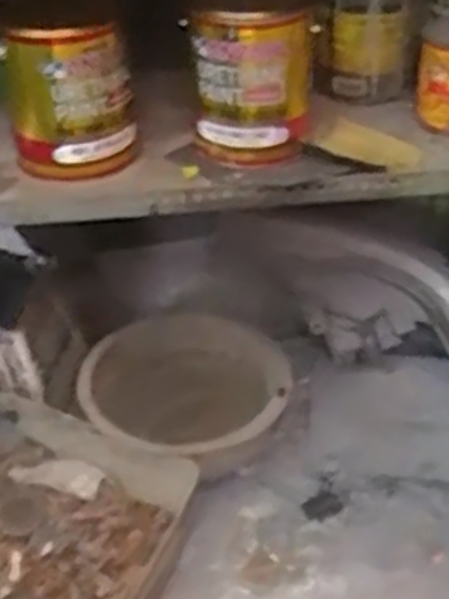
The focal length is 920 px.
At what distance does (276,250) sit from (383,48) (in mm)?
441

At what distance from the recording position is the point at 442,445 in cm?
143.7

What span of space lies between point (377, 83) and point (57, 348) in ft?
2.01

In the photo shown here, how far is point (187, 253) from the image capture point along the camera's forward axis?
1589mm

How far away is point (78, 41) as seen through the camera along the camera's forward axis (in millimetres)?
1048

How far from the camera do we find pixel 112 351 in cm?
144.9

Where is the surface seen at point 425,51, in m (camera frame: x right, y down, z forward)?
(0.267, -0.329, 1.184)

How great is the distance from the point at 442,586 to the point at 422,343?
397 millimetres

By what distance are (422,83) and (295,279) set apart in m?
0.42

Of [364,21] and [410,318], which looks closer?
[364,21]

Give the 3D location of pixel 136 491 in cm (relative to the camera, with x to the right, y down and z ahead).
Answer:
(-12.3, 27.0, 136.0)

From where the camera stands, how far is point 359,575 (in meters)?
1.31

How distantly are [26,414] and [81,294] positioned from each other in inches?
19.36

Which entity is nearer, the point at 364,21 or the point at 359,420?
the point at 364,21

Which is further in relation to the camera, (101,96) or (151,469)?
(151,469)

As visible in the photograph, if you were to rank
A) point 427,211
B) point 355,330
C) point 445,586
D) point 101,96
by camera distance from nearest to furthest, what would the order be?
point 101,96
point 445,586
point 355,330
point 427,211

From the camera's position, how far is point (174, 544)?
4.253ft

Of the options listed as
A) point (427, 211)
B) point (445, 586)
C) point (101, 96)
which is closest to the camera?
point (101, 96)

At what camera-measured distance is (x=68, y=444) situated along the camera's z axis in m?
1.40

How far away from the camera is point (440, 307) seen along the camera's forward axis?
138.5 cm

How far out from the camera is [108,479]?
1.38 meters

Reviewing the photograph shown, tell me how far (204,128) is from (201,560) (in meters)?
0.60

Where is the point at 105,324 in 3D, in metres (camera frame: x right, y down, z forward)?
(-0.236, 0.046, 1.877)
